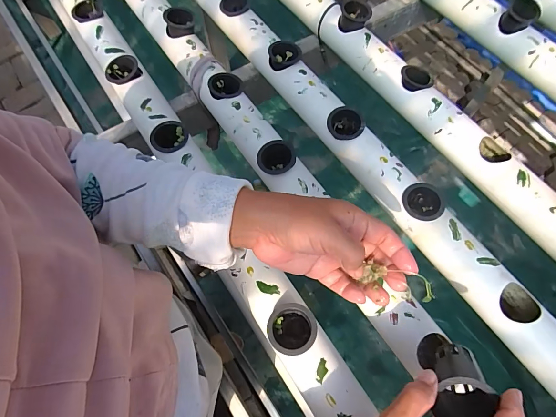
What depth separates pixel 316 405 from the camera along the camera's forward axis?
13.11 inches

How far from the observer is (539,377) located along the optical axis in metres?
0.353

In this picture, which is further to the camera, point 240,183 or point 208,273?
point 208,273

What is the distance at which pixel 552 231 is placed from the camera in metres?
0.418

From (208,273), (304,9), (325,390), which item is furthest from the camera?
(208,273)

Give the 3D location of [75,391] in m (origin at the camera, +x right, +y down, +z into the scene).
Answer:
(-0.115, 0.105, 0.185)

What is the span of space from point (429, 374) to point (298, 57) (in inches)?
18.00

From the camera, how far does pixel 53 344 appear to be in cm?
18.9

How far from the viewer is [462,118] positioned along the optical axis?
47.4 centimetres

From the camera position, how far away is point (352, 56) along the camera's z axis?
0.555 m

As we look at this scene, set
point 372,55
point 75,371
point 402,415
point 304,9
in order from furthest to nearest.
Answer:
point 304,9 → point 372,55 → point 402,415 → point 75,371

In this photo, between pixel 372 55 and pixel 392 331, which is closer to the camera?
pixel 392 331

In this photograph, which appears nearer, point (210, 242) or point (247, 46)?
point (210, 242)

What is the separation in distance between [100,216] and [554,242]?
529 mm

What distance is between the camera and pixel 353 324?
1.289 m

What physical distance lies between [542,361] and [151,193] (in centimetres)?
43.9

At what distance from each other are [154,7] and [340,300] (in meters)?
1.146

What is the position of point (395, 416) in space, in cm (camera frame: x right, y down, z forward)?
(8.9, 15.7, 24.3)

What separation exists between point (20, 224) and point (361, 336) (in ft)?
4.141

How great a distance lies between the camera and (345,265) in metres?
0.256

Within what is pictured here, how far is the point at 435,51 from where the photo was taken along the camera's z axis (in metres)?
1.882

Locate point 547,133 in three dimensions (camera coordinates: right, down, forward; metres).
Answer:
(1.116, -0.311, 1.365)

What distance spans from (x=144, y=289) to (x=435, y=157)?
1.576m
